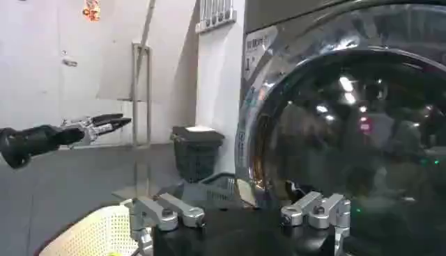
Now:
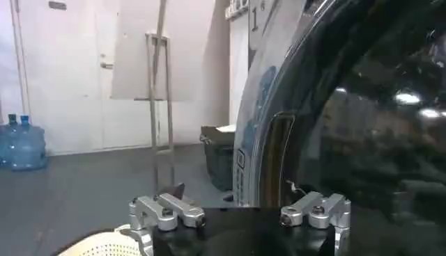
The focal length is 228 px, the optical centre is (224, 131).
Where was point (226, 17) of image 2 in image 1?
[196, 31]
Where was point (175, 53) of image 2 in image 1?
[155, 61]
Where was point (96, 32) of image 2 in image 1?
[59, 28]
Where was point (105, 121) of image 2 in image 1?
[65, 119]
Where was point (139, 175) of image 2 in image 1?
[108, 172]
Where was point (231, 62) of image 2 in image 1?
[199, 70]
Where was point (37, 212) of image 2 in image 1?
[12, 205]
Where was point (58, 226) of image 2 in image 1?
[41, 215]
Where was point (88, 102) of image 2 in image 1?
[46, 99]
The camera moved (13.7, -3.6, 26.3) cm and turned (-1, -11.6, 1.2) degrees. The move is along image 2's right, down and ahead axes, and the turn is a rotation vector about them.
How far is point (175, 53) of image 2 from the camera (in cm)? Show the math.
In image 1: (155, 61)
Lens distortion: small
Without the rotation = (155, 61) rotated by (1, 11.6, -1.2) degrees = (201, 60)
Disparity in x = 201 - 175 = 26 px
Pixels from centre = 201 - 224 = -23 px
Depth = (focal length * move right - pixels from centre * move ahead) / disparity = (228 * 13.7 - (-23) * 26.3) / 26 = (3123.6 - (-604.9)) / 26 = 3728.5 / 26 = 143.4 cm
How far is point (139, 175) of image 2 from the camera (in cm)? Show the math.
In image 1: (108, 172)
Lens distortion: small
Without the rotation = (108, 172) rotated by (1, 11.6, -1.2) degrees = (162, 167)
Disparity in x = 162 - 139 = 23 px
Pixels from centre = 162 - 224 = -62 px
Depth = (focal length * move right - pixels from centre * move ahead) / disparity = (228 * 13.7 - (-62) * 26.3) / 23 = (3123.6 - (-1630.6)) / 23 = 4754.2 / 23 = 206.7 cm
